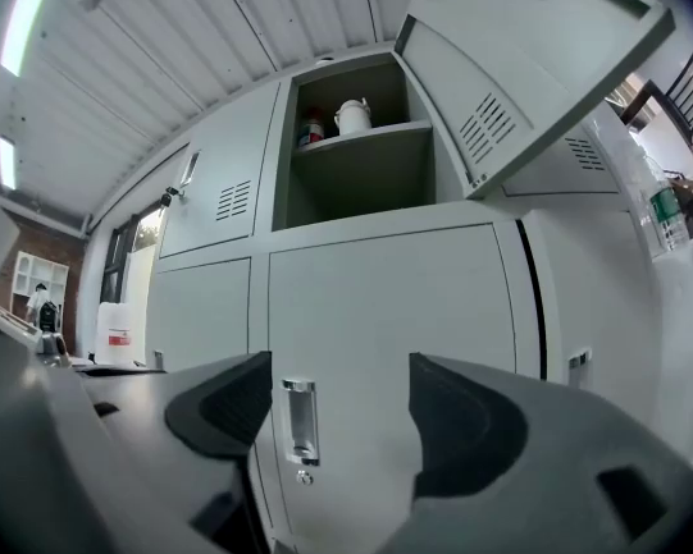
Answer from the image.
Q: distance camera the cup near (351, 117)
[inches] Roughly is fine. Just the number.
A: 13
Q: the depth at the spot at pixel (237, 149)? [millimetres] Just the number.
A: 292
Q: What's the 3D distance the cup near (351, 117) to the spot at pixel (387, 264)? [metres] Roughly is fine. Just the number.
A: 0.34
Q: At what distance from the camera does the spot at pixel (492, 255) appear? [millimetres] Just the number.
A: 172
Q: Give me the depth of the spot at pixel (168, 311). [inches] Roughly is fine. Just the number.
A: 10
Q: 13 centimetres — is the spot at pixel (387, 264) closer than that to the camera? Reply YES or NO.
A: NO
